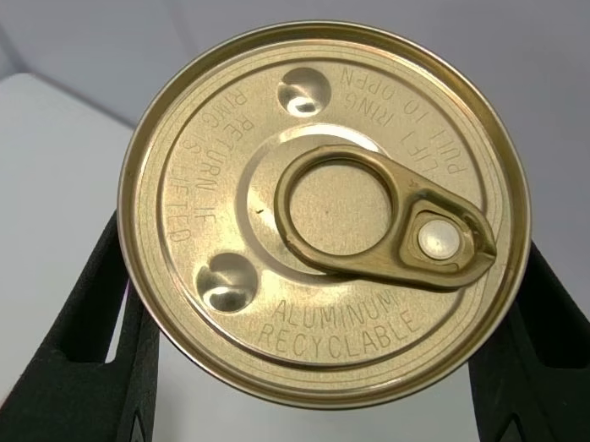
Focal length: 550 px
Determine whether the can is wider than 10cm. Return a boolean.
False
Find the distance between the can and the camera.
About 9.1cm
